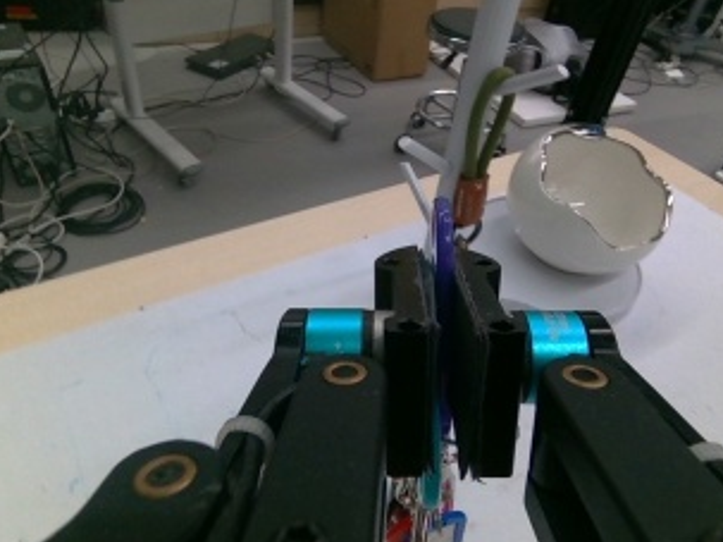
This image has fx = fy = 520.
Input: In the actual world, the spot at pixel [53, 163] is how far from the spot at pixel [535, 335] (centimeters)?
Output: Just about 169.9 centimeters.
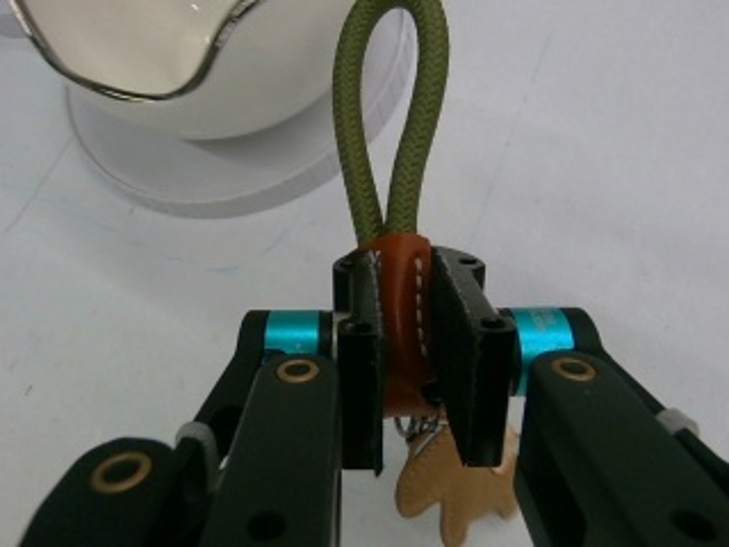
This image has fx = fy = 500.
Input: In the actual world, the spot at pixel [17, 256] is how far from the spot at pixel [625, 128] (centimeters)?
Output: Just about 27.1 centimeters.
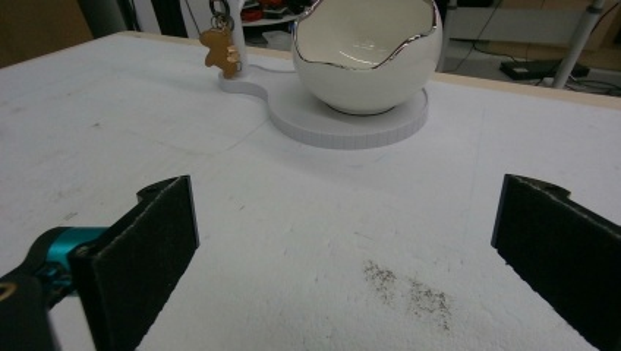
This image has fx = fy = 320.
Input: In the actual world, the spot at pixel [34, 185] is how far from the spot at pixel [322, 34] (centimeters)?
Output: Just about 29.1 centimeters.
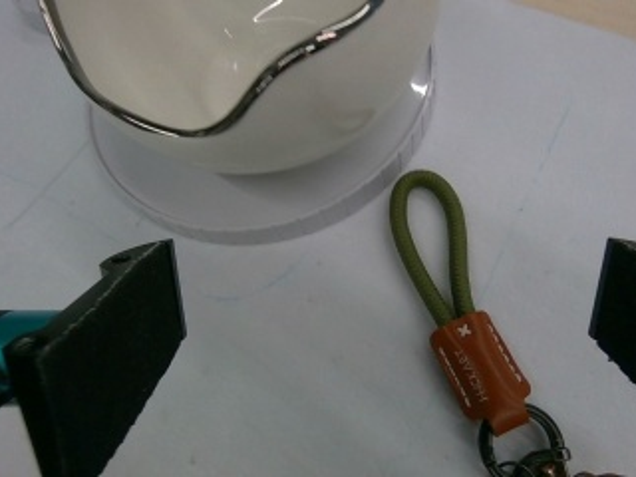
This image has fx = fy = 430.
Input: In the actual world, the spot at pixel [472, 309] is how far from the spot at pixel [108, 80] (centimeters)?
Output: Just about 15.6 centimeters.
